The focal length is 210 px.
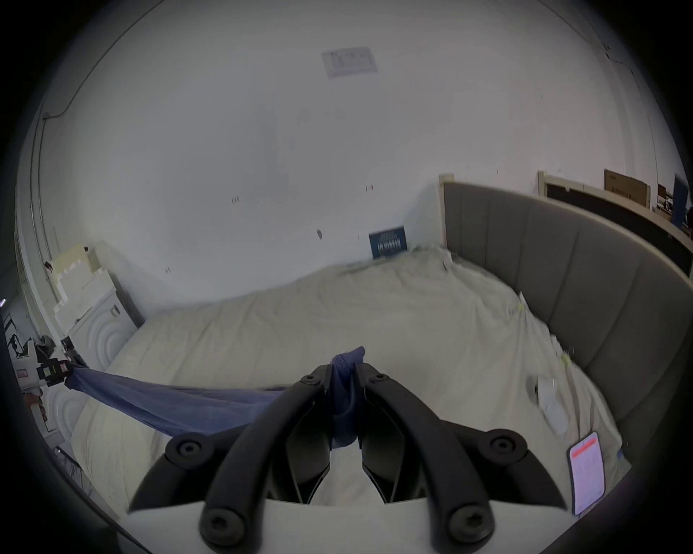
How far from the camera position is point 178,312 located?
986 mm

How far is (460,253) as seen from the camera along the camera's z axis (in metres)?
0.753

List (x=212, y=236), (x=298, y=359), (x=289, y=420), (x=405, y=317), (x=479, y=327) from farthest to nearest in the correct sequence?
(x=212, y=236) → (x=405, y=317) → (x=298, y=359) → (x=479, y=327) → (x=289, y=420)

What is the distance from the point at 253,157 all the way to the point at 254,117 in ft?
0.637

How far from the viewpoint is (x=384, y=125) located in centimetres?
72.8

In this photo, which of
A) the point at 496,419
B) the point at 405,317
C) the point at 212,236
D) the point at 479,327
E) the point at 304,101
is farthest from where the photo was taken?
the point at 212,236

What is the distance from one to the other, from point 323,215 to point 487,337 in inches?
31.11

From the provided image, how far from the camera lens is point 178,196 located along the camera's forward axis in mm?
764

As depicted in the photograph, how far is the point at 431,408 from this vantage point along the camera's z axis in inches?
12.36

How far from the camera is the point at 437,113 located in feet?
2.278

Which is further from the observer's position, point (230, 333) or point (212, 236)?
point (212, 236)

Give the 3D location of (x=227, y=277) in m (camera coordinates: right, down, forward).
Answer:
(-0.647, 0.001, 0.996)

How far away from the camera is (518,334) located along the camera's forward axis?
1.186ft

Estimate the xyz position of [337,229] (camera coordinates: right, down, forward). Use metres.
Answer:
(-0.045, -0.222, 0.938)

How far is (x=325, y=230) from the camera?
93.4 centimetres

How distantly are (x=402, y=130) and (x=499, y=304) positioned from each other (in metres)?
0.799

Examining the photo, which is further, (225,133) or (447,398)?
(225,133)

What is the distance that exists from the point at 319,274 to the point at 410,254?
0.432m

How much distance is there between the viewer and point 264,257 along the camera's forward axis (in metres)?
0.965

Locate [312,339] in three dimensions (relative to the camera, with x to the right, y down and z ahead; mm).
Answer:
(-98, 179, 566)

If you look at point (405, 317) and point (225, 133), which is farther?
point (225, 133)

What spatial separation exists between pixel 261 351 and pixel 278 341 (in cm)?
6.1

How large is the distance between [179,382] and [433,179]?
4.374 ft
